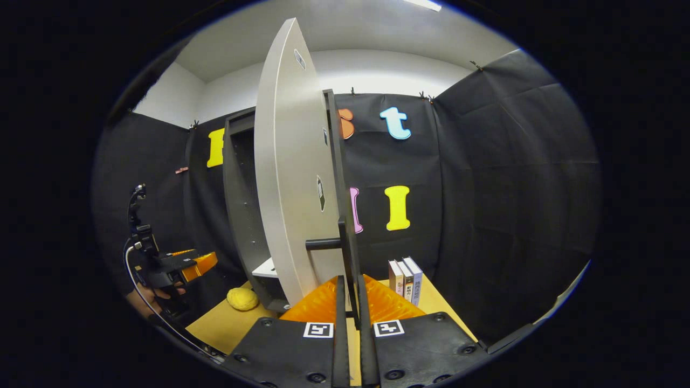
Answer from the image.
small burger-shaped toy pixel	Not in this picture
